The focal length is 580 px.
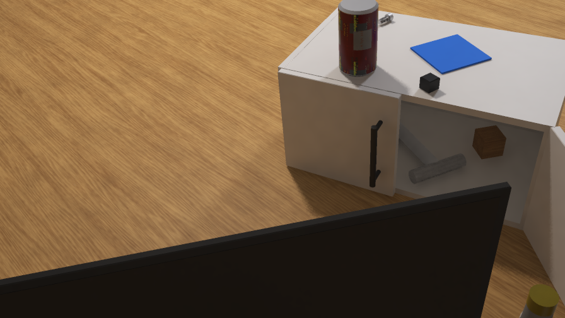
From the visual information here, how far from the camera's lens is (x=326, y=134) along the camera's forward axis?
1.071 meters

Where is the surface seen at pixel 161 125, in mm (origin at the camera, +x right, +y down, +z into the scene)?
(-277, -76, 1322)

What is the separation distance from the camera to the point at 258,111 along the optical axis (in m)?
1.337

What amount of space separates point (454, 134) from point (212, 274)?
0.835 metres

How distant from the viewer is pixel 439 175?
1.103 metres

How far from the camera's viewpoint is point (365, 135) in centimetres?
102.5

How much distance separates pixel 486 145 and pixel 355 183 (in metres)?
0.261

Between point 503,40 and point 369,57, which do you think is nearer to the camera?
point 369,57

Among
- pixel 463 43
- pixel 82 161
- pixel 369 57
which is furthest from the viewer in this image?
pixel 82 161

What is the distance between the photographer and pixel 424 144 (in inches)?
46.38

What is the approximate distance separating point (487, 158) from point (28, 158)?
965 millimetres

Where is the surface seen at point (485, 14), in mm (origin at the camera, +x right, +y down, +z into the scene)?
(568, -402, 1618)

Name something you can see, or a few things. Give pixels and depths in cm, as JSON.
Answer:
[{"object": "can", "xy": [357, 36], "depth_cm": 95.1}, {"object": "cube", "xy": [429, 82], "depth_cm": 93.3}, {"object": "block", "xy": [489, 142], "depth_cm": 110.5}, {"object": "tile", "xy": [450, 53], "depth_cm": 103.2}]

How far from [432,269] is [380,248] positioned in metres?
0.068

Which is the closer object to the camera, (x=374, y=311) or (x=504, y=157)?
(x=374, y=311)

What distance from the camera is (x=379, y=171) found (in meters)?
1.056

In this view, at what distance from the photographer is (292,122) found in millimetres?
1093

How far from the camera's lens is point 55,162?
1247 mm
